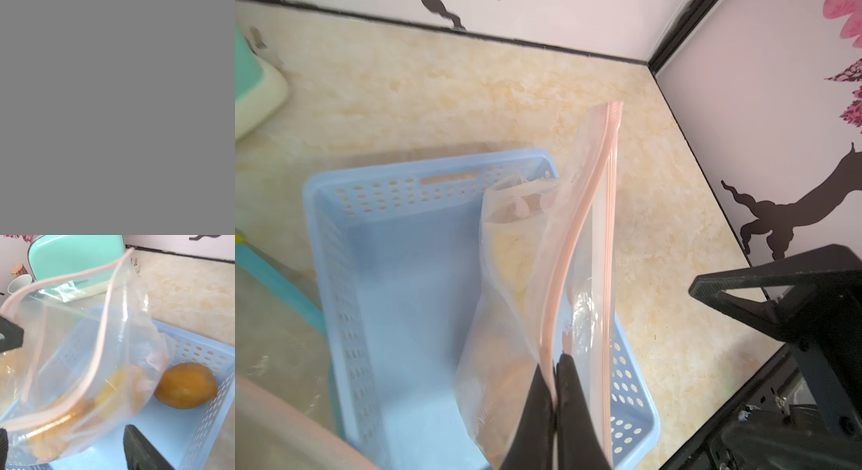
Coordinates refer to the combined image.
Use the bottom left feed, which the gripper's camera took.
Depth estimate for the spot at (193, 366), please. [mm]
Close to 326 mm.
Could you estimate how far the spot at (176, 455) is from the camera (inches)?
Around 12.1 in.
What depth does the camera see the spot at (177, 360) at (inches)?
I'd estimate 14.4 in.
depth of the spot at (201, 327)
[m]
Maybe 0.419 m.
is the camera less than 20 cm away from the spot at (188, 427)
no
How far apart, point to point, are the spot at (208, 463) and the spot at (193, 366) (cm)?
Around 12.8 cm.
